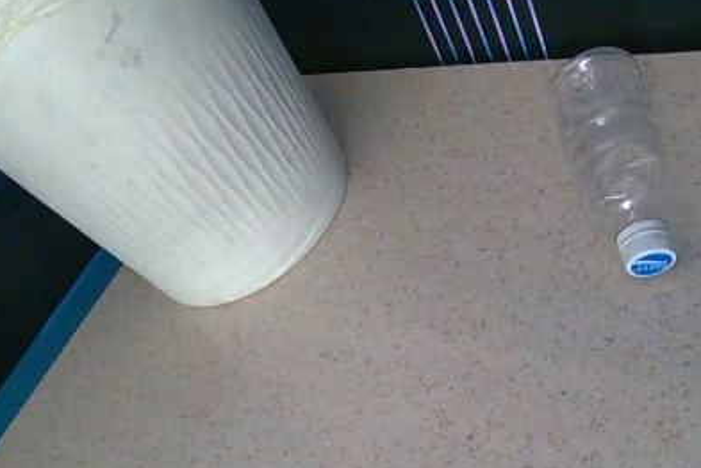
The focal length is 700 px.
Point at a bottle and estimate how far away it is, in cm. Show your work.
Position in the image: (609, 134)
Opposite edges: (578, 175), (662, 152)
Apparent size = √((662 - 578)² + (175 - 152)²) = 87 px
Physical size ≈ 5.2 cm
Distance from the camera = focal length × physical size / apparent size = 700 × 5.2 / 87 = 41.8 cm
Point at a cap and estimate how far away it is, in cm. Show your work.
Position in the image: (644, 242)
Opposite edges: (637, 222), (654, 275)
Apparent size = √((654 - 637)² + (275 - 222)²) = 56 px
Physical size ≈ 3.4 cm
Distance from the camera = focal length × physical size / apparent size = 700 × 3.4 / 56 = 42.5 cm
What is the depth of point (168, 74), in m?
0.467
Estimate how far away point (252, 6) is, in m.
0.529
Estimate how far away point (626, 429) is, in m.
0.394
